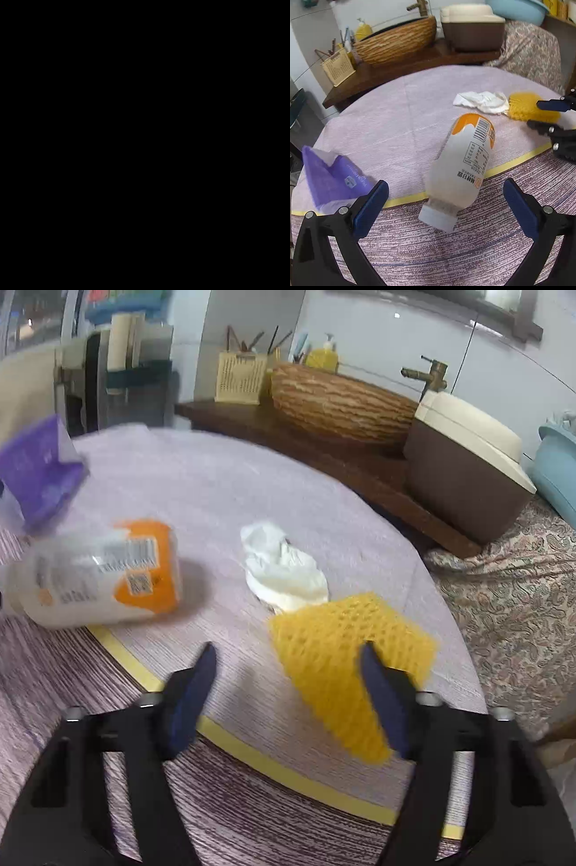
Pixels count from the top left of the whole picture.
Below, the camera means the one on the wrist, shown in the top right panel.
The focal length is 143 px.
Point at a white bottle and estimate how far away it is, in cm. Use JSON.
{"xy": [464, 160], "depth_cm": 14.0}
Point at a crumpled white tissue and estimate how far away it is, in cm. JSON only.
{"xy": [482, 101], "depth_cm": 23.5}
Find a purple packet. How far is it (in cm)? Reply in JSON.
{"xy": [331, 176], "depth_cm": 16.0}
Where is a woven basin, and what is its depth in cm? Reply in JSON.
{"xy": [397, 42], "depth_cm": 39.5}
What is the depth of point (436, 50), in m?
0.486
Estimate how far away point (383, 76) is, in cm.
44.7
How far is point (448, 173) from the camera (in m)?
0.133
